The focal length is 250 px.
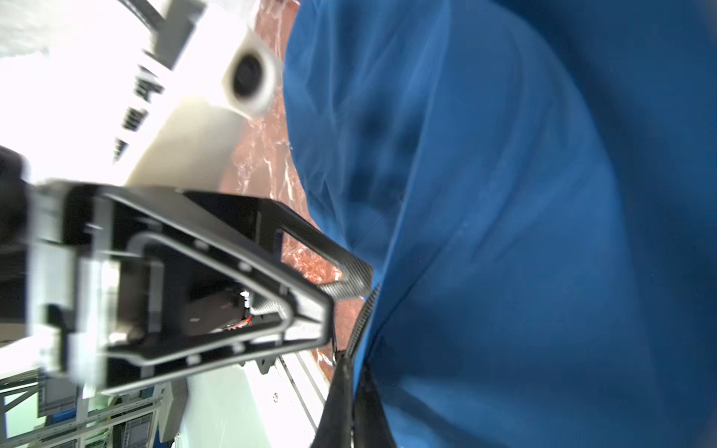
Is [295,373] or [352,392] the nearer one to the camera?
[352,392]

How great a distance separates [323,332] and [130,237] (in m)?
0.071

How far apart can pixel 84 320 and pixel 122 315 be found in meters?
0.011

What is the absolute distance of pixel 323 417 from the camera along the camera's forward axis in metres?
0.068

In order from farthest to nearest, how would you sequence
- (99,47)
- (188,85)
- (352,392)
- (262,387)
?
(99,47)
(262,387)
(188,85)
(352,392)

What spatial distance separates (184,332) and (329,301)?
6.5cm

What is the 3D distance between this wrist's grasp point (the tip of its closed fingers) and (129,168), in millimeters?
110

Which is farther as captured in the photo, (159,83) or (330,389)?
(159,83)

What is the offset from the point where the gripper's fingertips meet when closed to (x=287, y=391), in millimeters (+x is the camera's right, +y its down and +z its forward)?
(-67, 119, 182)

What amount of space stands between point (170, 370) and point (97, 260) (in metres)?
0.043

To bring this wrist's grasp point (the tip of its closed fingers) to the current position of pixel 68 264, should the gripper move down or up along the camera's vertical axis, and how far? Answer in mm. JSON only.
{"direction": "up", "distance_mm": 40}

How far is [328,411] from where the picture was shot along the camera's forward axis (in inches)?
2.73

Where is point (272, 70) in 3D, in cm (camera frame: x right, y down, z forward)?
(-3.8, -7.2, 12.5)

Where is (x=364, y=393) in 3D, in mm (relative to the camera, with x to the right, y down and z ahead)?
(4, 46, 74)

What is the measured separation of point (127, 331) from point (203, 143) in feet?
0.245

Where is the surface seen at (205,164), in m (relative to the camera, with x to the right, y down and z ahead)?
(-0.068, -0.027, 0.120)

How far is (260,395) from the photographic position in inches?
12.60

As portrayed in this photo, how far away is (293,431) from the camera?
0.264m

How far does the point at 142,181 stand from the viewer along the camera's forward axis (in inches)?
4.00

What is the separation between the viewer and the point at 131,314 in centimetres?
8.3

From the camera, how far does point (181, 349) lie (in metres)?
0.089

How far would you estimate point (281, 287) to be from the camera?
0.080 metres

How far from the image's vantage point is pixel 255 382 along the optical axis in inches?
13.02

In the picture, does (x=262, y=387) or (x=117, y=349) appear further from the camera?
(x=262, y=387)

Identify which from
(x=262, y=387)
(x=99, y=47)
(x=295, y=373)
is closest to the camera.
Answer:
(x=295, y=373)

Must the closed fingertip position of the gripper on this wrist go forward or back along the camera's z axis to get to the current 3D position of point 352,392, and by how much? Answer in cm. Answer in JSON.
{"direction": "back", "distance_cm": 1.9}

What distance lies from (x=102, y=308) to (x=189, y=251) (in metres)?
0.028
